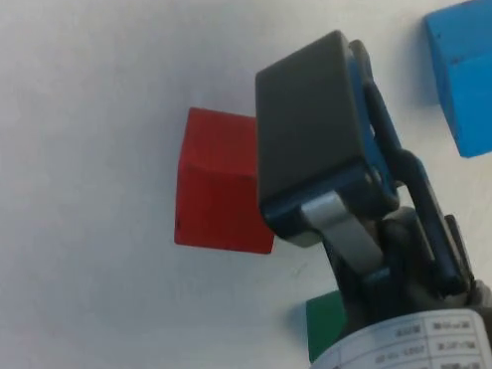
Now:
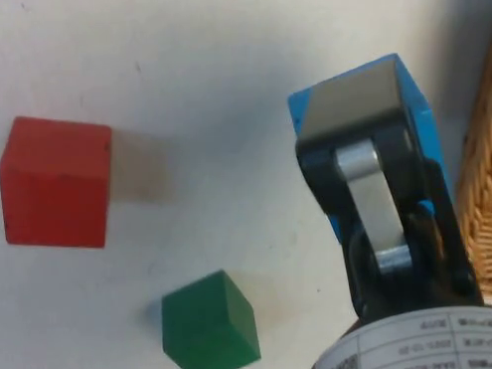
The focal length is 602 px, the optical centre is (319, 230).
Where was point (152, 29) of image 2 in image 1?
[342, 14]
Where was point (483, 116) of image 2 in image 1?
out of view
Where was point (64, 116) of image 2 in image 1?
[236, 109]
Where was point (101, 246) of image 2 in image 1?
[267, 250]
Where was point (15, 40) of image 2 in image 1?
[196, 24]
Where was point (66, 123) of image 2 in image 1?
[237, 116]
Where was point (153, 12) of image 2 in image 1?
out of view
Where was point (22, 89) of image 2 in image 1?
[197, 78]
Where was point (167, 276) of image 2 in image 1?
[315, 279]
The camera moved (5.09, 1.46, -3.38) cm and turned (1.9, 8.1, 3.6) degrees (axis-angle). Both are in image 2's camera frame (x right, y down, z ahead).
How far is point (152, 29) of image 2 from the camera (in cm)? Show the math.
Match in image 1: (342, 14)
Lens distortion: small
Without the rotation = (342, 14) rotated by (-1.9, -8.1, -3.6) degrees = (244, 37)
Parallax in x = 244 - 152 = 92 px
Pixels from centre = 244 - 319 = -75 px
Depth = (focal length * move right - pixels from centre * move ahead) / parallax = (602 * 5.09 - (-75) * (-3.38)) / 92 = (3064.18 - 253.5) / 92 = 2810.68 / 92 = 30.6 cm
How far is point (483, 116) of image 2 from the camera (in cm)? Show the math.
Match in image 1: out of view, so can't triangulate
Depth: about 35.0 cm
